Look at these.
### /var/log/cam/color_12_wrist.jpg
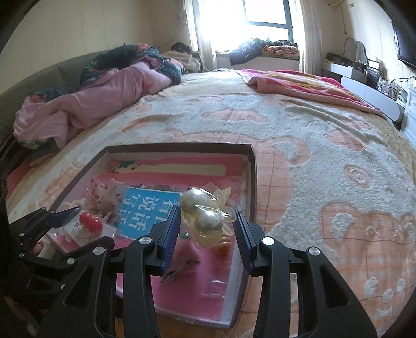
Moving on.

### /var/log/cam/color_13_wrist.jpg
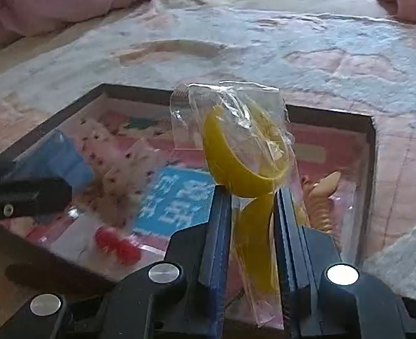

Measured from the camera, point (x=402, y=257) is 9.3 inches away.
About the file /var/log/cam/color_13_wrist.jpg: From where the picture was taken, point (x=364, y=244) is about 8.1 inches away.
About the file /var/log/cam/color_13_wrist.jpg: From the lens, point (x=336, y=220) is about 10.7 inches away.
